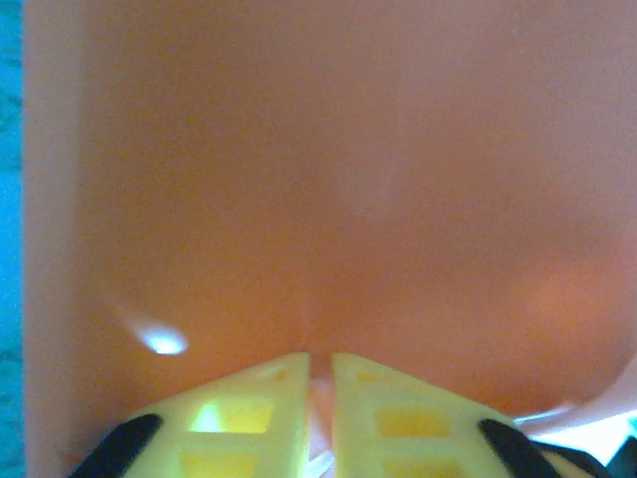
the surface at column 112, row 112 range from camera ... 65 mm
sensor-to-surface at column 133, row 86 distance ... 65 mm
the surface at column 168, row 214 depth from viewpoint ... 76 mm
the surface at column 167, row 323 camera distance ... 78 mm
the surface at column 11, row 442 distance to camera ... 66 mm
